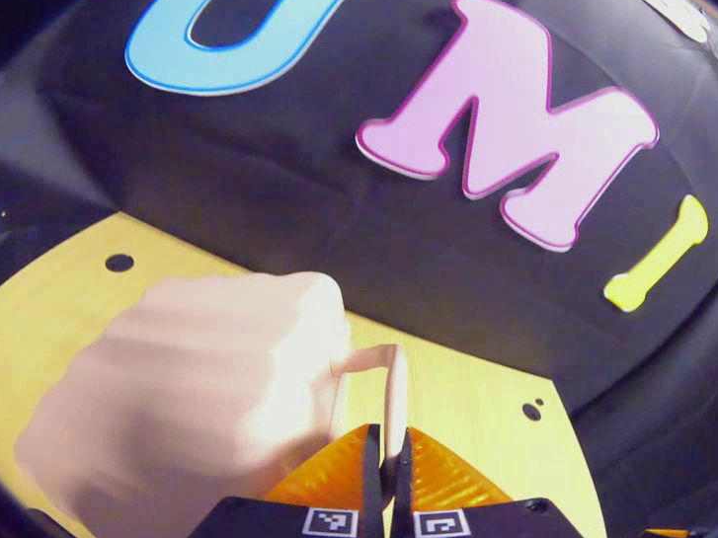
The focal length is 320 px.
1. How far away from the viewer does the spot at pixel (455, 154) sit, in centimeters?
Roughly 33.8 centimeters.
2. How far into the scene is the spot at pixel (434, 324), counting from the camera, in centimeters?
Estimated at 57.3 centimeters.
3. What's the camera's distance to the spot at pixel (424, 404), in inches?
I'd say 19.4 inches.
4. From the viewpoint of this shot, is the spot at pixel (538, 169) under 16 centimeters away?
nope
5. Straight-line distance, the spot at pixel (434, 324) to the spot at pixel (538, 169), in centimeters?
Estimated: 36.8 centimeters.
